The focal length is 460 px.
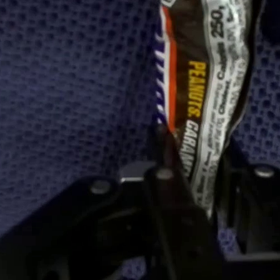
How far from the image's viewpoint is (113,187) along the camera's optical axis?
0.12 meters

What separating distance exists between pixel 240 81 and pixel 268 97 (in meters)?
0.05

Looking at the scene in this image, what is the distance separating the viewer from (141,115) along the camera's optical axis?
187 millimetres

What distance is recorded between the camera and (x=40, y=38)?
0.17m

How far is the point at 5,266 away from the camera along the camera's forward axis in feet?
0.30

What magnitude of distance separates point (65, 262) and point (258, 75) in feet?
0.36

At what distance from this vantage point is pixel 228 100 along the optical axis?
0.14 meters

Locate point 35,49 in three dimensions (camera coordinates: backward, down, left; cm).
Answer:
(-17.0, -3.5, 4.0)

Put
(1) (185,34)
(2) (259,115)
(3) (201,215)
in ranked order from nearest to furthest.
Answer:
(3) (201,215) < (1) (185,34) < (2) (259,115)

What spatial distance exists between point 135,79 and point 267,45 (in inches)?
2.00

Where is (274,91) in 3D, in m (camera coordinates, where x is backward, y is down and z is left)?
(-0.182, -0.019, -0.052)

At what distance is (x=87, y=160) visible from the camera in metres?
0.20

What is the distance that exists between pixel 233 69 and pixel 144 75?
0.05 meters

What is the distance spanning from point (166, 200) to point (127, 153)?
8.8 cm

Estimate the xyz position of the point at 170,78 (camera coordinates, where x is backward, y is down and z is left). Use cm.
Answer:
(-14.2, -1.9, -0.9)

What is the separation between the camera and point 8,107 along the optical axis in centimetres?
18.4

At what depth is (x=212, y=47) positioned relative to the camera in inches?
5.21

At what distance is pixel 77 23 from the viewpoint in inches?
6.56

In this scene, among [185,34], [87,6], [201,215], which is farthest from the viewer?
[87,6]

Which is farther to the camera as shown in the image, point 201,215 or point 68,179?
point 68,179

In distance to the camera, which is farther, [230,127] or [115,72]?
[115,72]

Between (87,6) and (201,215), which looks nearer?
(201,215)

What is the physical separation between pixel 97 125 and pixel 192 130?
5.5 cm
